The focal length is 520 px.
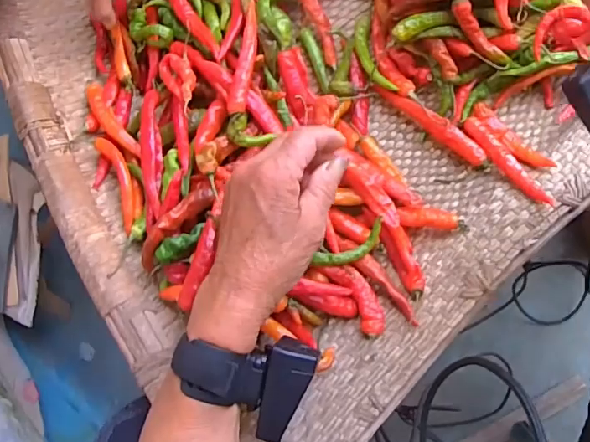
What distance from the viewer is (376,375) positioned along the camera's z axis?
387mm

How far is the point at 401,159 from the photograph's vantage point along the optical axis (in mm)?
437

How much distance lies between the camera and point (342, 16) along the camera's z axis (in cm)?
46.6

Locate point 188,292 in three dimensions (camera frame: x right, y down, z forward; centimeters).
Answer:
(-8.0, 5.1, 36.9)

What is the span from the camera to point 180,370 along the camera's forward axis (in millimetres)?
302

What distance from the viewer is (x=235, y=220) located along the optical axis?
322 mm

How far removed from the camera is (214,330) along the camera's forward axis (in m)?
0.303

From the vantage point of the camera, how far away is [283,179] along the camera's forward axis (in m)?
0.315

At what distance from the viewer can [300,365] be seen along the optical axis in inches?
12.64

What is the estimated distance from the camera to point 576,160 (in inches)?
15.31
